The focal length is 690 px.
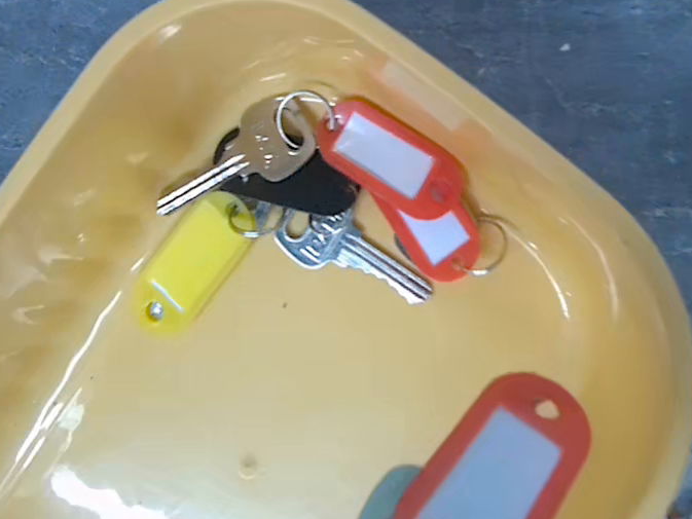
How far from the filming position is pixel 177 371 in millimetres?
236

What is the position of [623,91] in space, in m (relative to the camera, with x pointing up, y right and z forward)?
(0.051, 0.091, 0.213)

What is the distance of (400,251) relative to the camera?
0.221m

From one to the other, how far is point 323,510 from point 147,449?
5.9 cm

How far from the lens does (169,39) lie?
6.76 inches

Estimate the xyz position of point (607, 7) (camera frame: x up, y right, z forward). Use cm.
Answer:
(7.8, 8.6, 21.2)

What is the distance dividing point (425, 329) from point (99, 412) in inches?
4.25

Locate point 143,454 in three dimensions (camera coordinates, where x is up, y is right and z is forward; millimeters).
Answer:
(-56, -63, 239)

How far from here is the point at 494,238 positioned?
21.6 centimetres

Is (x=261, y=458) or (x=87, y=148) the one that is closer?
(x=87, y=148)

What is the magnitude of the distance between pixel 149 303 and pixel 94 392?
1.26 inches

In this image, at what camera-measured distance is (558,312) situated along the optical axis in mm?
215

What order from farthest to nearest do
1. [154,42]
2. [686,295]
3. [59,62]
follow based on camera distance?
[59,62], [686,295], [154,42]

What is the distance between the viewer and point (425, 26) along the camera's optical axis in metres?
0.221

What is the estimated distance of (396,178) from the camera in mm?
212

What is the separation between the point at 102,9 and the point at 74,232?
7.9cm

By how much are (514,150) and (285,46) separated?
3.00 inches

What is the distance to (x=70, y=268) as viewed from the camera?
0.217m

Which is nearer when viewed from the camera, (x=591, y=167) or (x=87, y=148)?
(x=87, y=148)

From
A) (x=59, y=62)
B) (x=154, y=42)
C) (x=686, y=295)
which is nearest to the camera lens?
(x=154, y=42)

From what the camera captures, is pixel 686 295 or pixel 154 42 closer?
pixel 154 42

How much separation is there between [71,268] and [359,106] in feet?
0.317

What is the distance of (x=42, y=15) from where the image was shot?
0.239 meters
